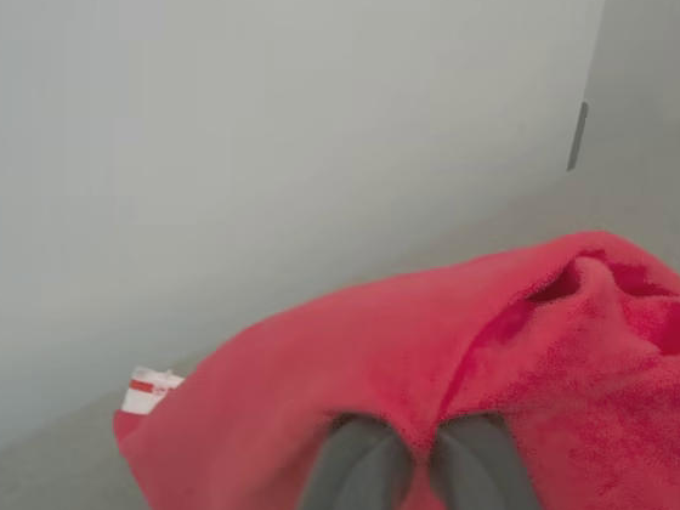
which farther point x=56, y=469 or point x=457, y=91	point x=457, y=91
d(point x=122, y=1, point x=457, y=91)	303 millimeters
farther from camera (point x=122, y=1 vs point x=203, y=159)	point x=203, y=159
